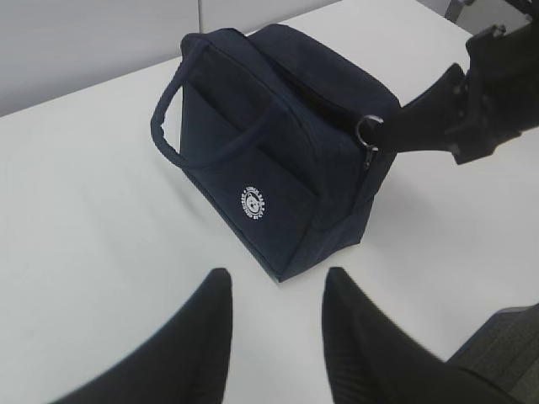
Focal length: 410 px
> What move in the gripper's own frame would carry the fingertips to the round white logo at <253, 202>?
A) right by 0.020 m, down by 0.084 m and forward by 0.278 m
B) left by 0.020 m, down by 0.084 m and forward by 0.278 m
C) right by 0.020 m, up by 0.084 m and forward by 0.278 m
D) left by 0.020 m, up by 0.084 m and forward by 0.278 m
B
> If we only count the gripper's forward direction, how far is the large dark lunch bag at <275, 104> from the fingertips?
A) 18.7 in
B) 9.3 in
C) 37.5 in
B
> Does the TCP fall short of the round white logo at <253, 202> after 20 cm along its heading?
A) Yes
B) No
A
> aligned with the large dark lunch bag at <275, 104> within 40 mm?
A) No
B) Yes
B
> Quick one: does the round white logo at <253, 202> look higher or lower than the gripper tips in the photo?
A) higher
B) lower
A
